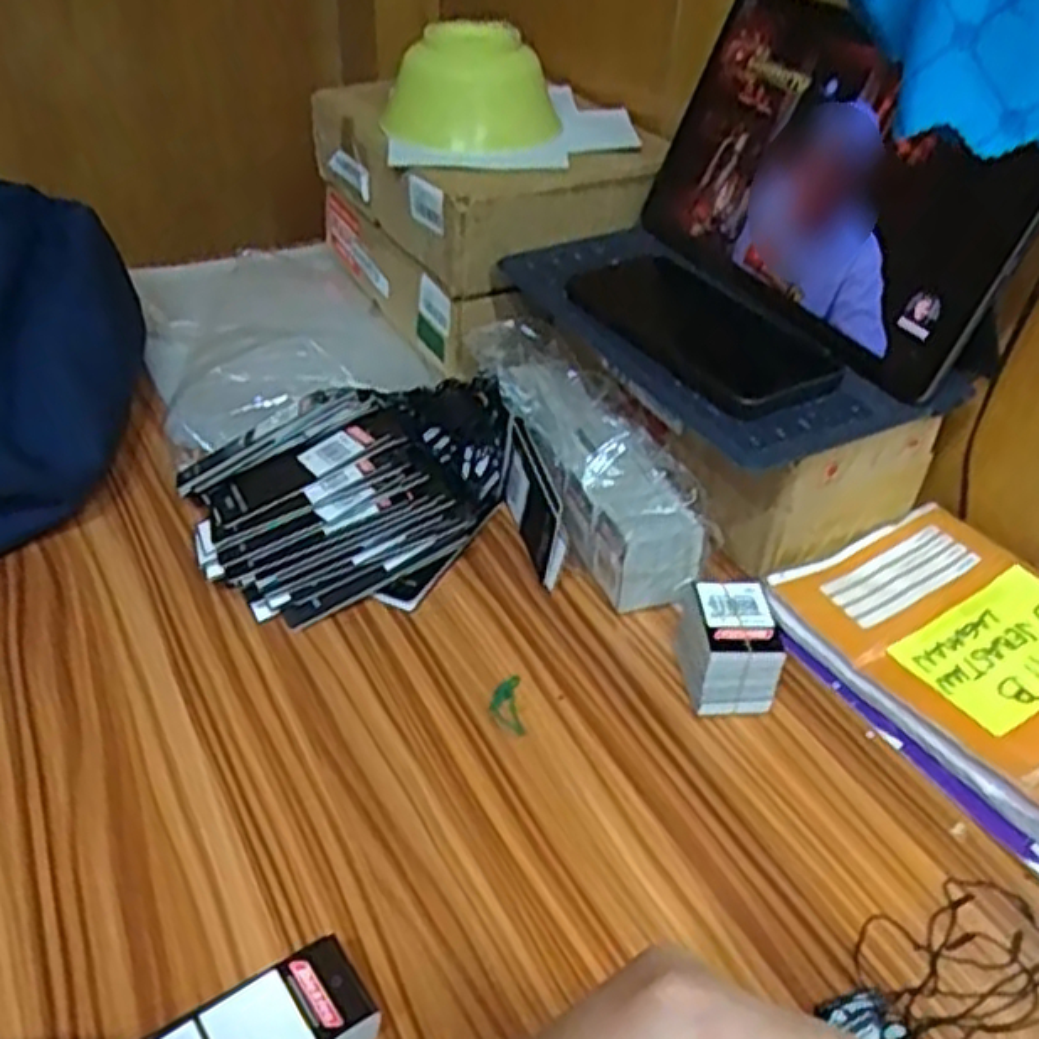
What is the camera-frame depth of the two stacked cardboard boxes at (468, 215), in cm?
81.0
